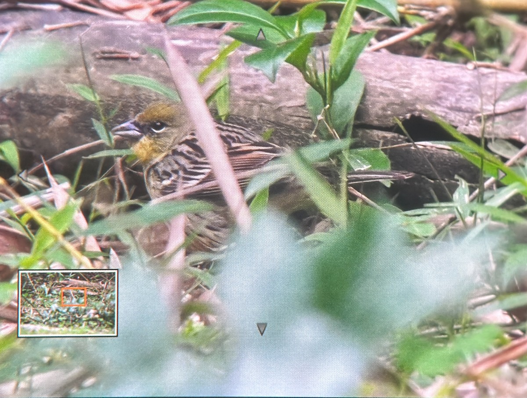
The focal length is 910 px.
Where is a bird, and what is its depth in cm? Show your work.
Position in the image: (194, 169)
Edge pixels: (111, 131), (411, 175)
Size in pixels = √((411 - 111)² + (175 - 131)²) = 303 px
Physical size ≈ 15.0 cm
Depth = focal length · physical size / size in pixels = 910 · 15.0 / 303 = 45.0 cm
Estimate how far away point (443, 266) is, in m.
0.338
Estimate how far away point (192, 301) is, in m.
0.334
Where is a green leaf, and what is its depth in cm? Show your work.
Position in the image: (146, 216)
Edge pixels: (81, 232), (208, 203)
Size in pixels = √((208 - 81)² + (232 - 203)²) = 130 px
Physical size ≈ 5.0 cm
Depth = focal length · physical size / size in pixels = 910 · 5.0 / 130 = 35.0 cm
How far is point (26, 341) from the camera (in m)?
0.339
